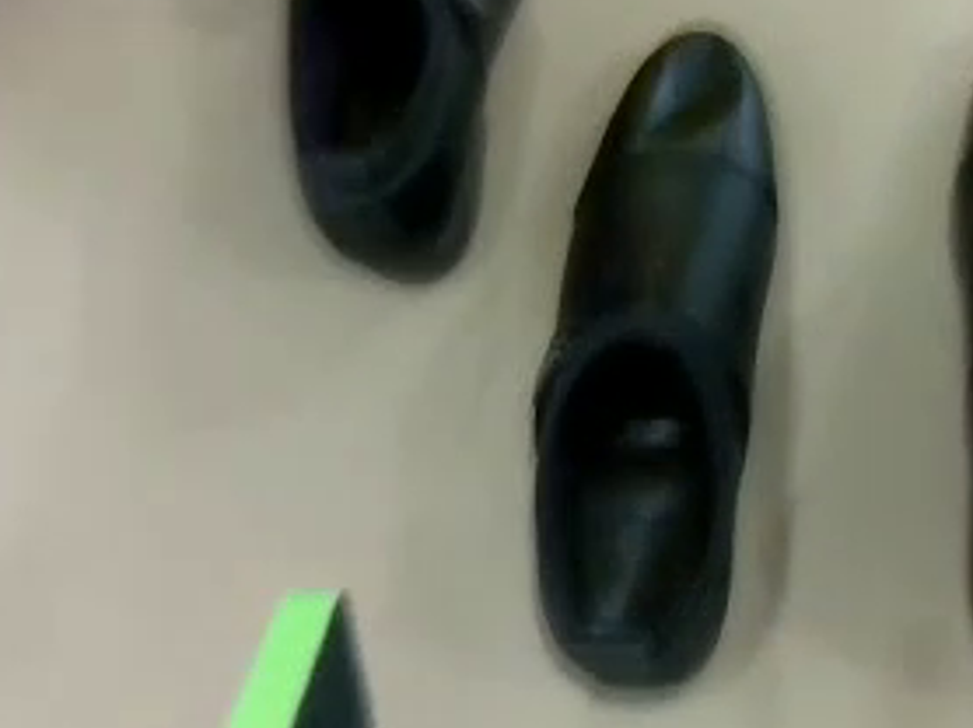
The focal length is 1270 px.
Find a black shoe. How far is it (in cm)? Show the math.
Position in the image: (652, 362)
Edge pixels: (554, 345), (752, 371)
Span in pixels = √((752 - 554)² + (371 - 345)²) = 200 px
True span ≈ 7.0 cm
Depth = focal length · true span / span in pixels = 1270 · 7.0 / 200 = 44.5 cm
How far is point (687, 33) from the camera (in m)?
0.542
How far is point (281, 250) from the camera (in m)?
0.565
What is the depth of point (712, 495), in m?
0.468
